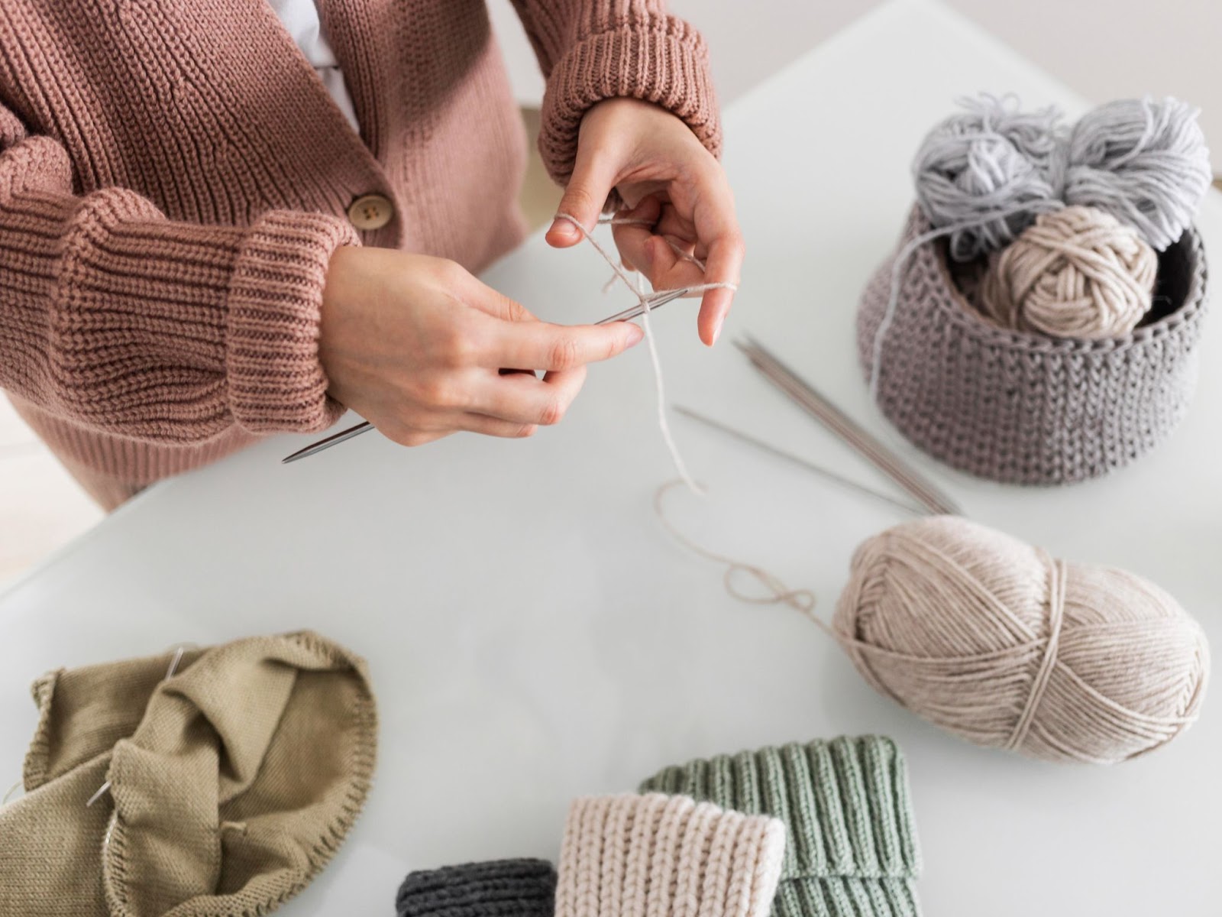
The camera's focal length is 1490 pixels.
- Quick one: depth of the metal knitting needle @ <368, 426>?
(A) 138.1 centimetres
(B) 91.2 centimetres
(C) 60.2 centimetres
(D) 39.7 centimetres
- (C) 60.2 centimetres
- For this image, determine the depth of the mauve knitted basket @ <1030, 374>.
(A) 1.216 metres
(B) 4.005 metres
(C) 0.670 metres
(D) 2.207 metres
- (C) 0.670 metres
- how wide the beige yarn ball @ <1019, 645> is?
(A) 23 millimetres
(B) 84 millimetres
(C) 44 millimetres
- (B) 84 millimetres
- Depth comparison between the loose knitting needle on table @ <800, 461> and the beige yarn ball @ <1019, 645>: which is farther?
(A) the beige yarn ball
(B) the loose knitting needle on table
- (B) the loose knitting needle on table
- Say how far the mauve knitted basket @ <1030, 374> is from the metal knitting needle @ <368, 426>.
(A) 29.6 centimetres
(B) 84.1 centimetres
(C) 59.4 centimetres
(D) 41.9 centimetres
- (A) 29.6 centimetres
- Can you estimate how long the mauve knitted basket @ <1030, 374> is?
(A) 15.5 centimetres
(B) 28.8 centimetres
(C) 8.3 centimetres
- (A) 15.5 centimetres
